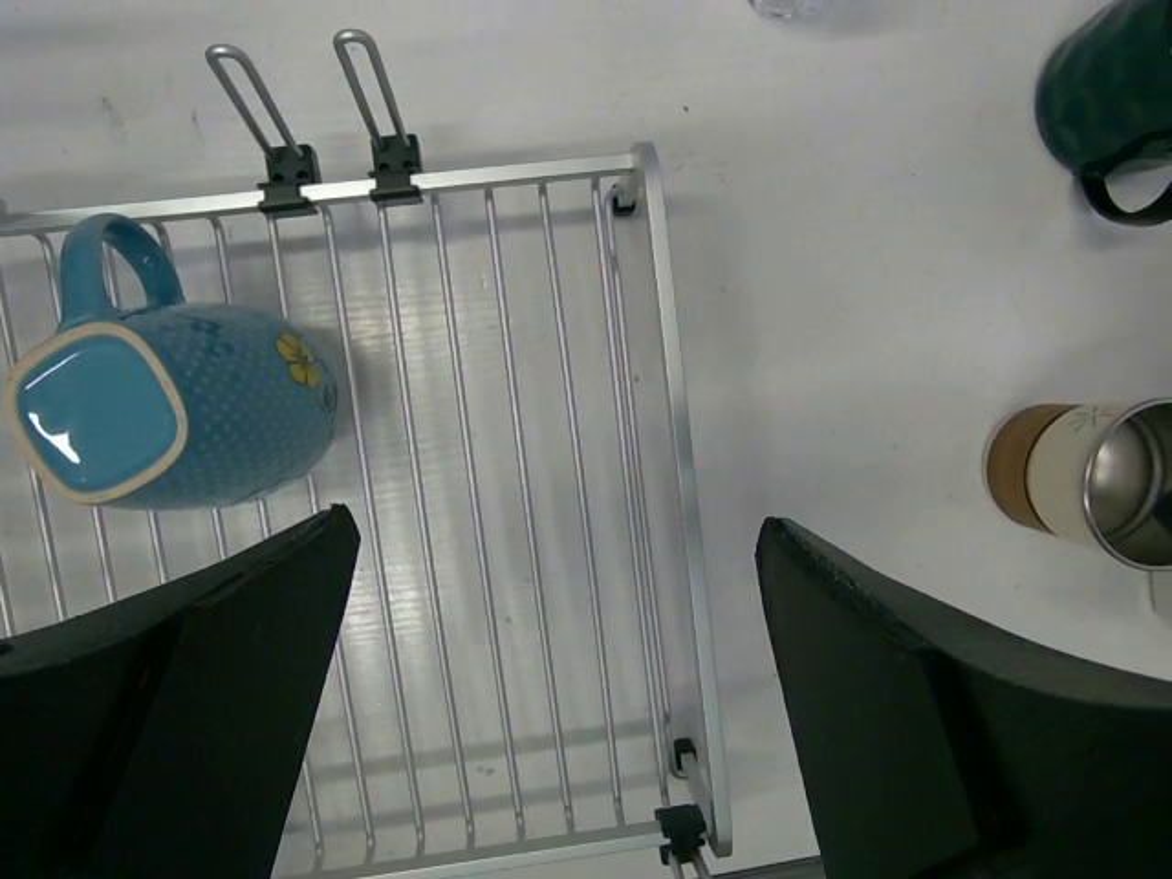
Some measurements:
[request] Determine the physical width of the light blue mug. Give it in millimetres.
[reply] About 93 millimetres.
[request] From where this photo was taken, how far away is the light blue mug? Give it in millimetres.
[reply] About 219 millimetres.
